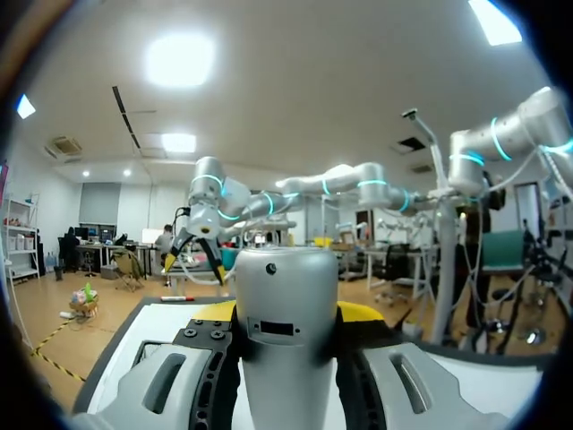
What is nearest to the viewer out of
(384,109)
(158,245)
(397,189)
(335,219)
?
(397,189)

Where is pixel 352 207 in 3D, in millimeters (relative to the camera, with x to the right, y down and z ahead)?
(1844, -432, 5520)

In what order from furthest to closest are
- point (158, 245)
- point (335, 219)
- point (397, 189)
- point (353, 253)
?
point (335, 219), point (353, 253), point (158, 245), point (397, 189)

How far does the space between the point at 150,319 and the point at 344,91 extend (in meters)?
2.488

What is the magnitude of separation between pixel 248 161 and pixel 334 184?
3.431 m

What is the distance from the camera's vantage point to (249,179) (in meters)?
4.733

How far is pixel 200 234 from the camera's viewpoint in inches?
17.19

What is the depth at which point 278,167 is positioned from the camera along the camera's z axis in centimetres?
418.7

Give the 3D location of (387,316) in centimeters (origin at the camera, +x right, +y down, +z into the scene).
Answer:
(117.7, 116.4, 190.3)

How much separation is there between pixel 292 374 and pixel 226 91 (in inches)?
95.51

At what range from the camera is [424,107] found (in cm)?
169.8

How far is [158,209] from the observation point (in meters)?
3.965

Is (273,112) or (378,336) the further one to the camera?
(273,112)

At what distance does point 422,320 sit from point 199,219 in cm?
240.0

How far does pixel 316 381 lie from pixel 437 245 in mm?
4480

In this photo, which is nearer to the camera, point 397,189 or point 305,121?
point 397,189

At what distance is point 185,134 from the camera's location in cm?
250.2

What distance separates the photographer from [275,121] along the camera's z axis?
244.6 centimetres

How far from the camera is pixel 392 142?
9.209ft

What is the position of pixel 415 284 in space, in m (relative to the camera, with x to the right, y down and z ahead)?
(1.924, 0.968, 2.358)

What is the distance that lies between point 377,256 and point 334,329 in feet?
12.849

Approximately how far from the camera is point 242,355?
0.078m
